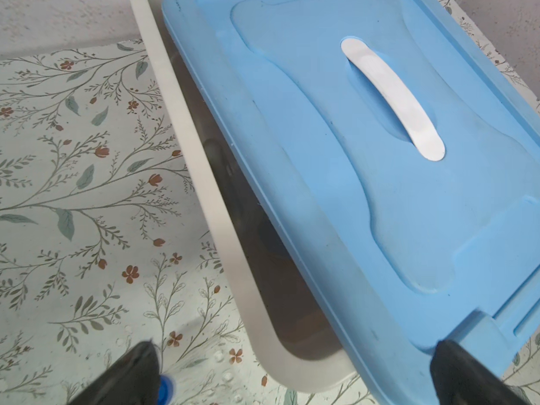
Prompt: From the camera, how far is point x=9, y=17, in millimeters?
Response: Approx. 416 mm

Prompt: camera to point x=442, y=245 distance pls
In millimeters, please.
Response: Approx. 165 mm

Prompt: Tell me the distance between point x=442, y=245 and point x=9, y=17. In millimeters, please.
Response: Approx. 572 mm

Prompt: distance from camera to point x=252, y=100, in millimeters?
Response: Approx. 179 mm

